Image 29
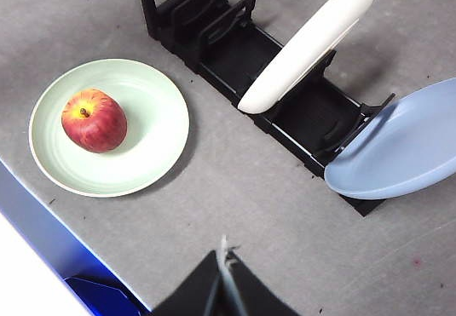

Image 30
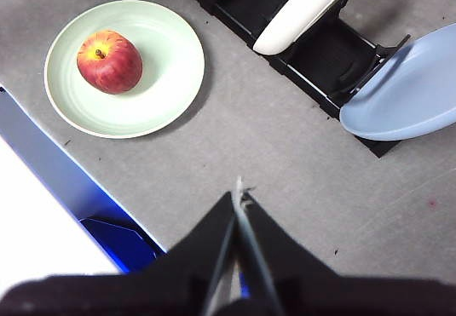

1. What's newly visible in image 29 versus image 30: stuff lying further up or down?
up
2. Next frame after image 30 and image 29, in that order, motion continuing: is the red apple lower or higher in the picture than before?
lower
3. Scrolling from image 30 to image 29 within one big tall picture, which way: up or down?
up
